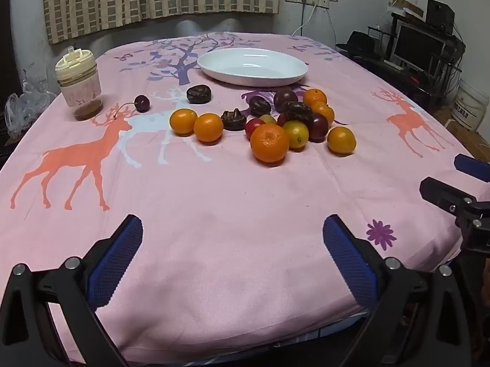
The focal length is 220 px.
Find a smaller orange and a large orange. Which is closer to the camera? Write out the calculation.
Smaller orange: at (208, 128), depth ≈ 27.5 cm
Large orange: at (269, 139), depth ≈ 24.3 cm
Comparison: 24.3 < 27.5
Closer to the camera: large orange
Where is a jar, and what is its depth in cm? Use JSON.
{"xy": [77, 70], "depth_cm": 28.5}
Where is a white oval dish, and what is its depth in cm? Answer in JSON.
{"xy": [241, 66], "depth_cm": 52.7}
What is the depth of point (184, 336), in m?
0.111
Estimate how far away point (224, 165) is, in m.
0.257
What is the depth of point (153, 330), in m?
0.112
